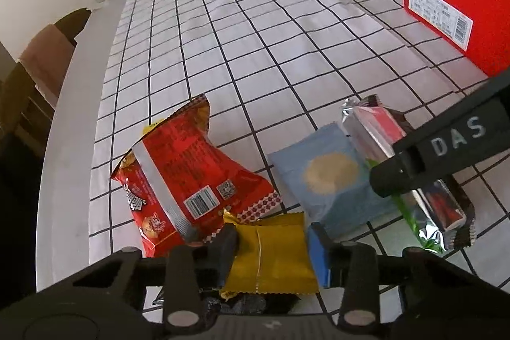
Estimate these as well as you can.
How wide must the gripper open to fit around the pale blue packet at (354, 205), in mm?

49 millimetres.

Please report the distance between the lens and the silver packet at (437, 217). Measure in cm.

14.0 centimetres.

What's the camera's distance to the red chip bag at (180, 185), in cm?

18.6 centimetres.

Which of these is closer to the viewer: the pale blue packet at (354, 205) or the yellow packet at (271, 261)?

The yellow packet.

